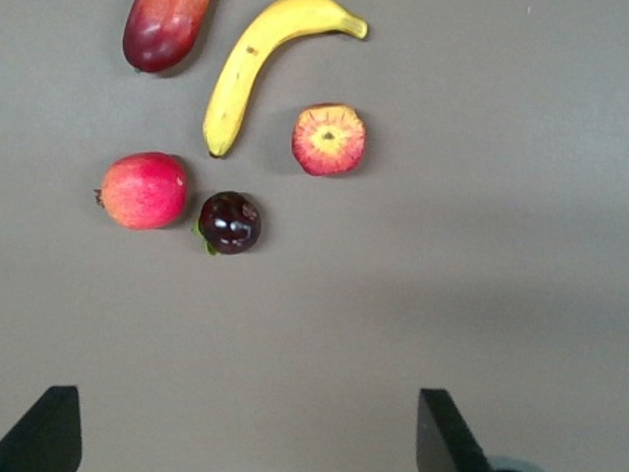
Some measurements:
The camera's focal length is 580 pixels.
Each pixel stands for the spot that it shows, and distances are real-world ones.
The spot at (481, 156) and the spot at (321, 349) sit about 25 cm from each other.
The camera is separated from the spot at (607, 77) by 55 cm.
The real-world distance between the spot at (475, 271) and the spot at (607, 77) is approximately 22 cm.
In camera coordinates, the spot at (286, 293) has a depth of 59 cm.
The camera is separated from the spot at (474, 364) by 60 cm.
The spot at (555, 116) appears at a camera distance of 56 cm.
